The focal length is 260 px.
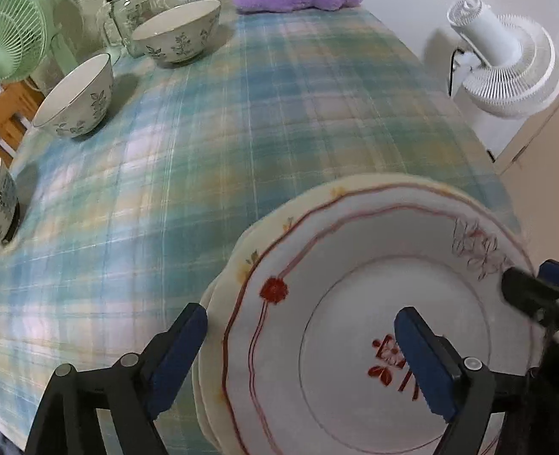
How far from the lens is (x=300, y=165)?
0.193 meters

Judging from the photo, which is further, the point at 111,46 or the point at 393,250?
the point at 111,46

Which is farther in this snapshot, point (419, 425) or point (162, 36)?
point (162, 36)

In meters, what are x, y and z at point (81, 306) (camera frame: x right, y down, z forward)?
(-0.165, 0.063, 0.164)

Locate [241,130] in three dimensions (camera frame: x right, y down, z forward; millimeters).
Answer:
(-34, -83, 214)

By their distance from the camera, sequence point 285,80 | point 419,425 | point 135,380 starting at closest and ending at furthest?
1. point 135,380
2. point 419,425
3. point 285,80

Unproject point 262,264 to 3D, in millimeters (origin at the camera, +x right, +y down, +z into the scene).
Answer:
(-8, 16, 116)

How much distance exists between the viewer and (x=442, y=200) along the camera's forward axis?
0.387 ft

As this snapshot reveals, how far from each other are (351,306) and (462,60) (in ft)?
1.802

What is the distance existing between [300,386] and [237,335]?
4.0cm

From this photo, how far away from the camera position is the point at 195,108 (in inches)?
9.25

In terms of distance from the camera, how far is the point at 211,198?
0.189 m

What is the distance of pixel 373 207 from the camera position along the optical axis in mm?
122

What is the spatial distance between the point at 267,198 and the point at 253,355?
0.111 metres

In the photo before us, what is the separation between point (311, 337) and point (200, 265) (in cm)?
9.0

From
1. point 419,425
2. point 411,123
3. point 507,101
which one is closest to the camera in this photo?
point 419,425

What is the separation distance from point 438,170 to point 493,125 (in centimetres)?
96.9

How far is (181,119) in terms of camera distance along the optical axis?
0.755ft

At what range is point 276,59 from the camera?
0.259 metres

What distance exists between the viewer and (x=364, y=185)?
13.1cm

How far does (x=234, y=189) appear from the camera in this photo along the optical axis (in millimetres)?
190

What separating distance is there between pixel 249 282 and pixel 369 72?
25.5 centimetres

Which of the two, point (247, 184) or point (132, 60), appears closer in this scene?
point (247, 184)
